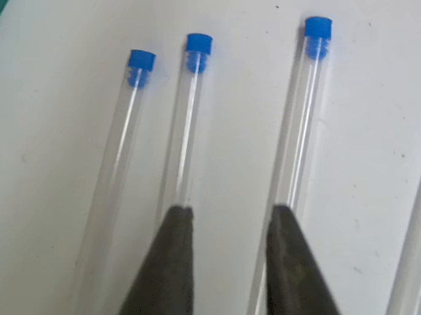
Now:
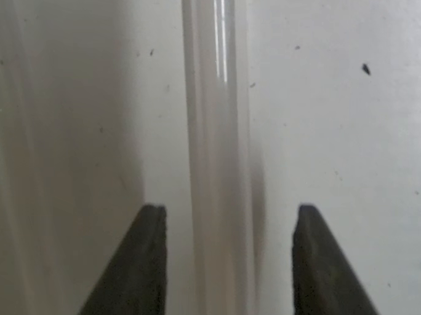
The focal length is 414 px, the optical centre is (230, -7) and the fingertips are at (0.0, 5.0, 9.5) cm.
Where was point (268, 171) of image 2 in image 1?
out of view
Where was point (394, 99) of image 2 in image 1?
out of view
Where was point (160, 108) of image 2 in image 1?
[397, 191]
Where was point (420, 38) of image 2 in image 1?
out of view
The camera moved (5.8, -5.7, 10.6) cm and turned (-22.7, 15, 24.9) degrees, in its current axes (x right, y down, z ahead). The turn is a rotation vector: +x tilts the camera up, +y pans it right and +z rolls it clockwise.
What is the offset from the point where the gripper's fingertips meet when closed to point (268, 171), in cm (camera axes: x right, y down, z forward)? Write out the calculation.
Match in image 1: out of view, so can't triangulate
Depth ≈ 12.0 cm
Right of the camera ≈ 1.1 cm
Down from the camera ≈ 4.8 cm
Offset = (right, down, depth) - fingertips = (1.1, 4.8, 12.0) - (0.0, 5.0, 9.5) = (1.1, -0.2, 2.5) cm
Is that point where the fingertips would close? no
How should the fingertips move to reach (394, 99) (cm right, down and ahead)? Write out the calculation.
Match in image 1: out of view, so can't triangulate
Depth ≈ 11.5 cm
Right of the camera ≈ 4.6 cm
Down from the camera ≈ 2.8 cm
Offset = (right, down, depth) - fingertips = (4.6, 2.8, 11.5) - (0.0, 5.0, 9.5) = (4.6, -2.2, 2.0) cm
Is that point where the fingertips would close? no
